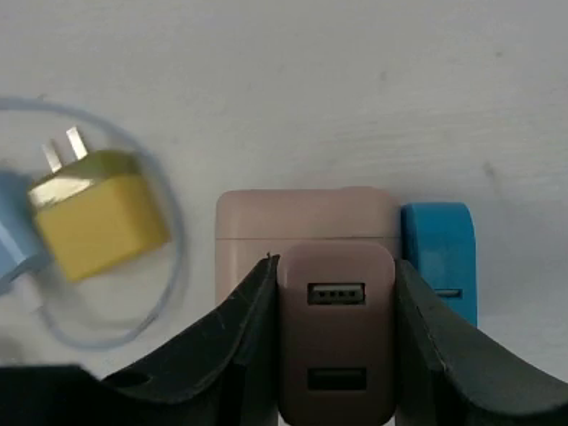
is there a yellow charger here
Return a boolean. True
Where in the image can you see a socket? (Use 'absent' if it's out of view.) (x=338, y=338)
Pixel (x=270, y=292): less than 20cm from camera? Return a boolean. True
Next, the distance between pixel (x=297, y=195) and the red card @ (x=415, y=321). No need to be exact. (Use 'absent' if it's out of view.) absent
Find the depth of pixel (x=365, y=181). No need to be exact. About 24cm
